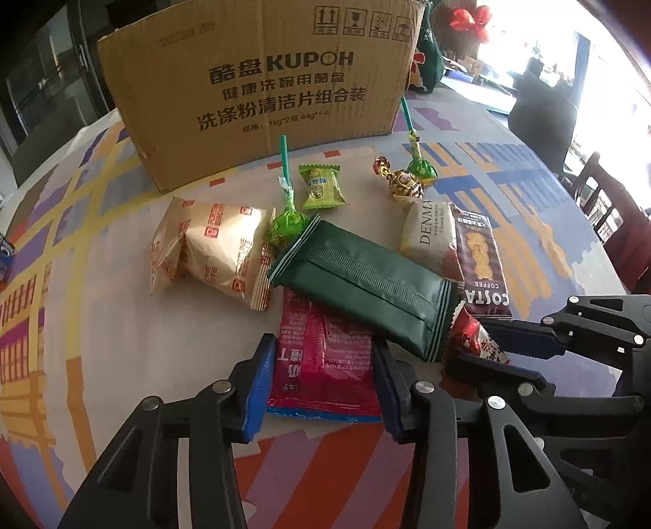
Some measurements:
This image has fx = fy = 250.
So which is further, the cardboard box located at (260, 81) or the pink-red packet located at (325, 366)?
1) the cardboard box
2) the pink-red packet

1)

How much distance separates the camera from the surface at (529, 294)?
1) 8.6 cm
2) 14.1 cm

2)

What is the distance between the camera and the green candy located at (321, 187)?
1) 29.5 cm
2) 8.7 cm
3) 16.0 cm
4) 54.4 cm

3)

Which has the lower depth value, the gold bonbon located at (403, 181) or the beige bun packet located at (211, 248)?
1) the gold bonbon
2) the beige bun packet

2)

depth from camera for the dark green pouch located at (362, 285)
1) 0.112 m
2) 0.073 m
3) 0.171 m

1)

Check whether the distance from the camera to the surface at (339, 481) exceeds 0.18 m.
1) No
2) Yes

1)

